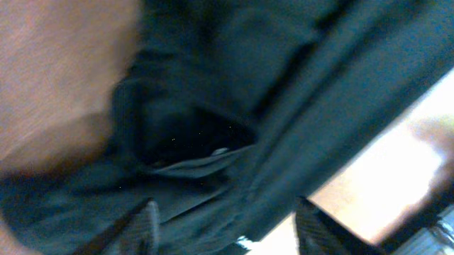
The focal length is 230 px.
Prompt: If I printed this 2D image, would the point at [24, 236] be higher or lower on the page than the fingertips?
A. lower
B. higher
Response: A

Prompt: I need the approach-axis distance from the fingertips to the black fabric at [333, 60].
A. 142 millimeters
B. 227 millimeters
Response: A

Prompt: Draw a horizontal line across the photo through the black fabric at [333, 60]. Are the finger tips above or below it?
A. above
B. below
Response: B

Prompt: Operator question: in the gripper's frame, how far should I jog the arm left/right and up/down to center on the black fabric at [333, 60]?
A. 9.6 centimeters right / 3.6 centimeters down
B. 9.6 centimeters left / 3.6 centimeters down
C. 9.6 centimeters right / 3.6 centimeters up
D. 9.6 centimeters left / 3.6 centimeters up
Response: C

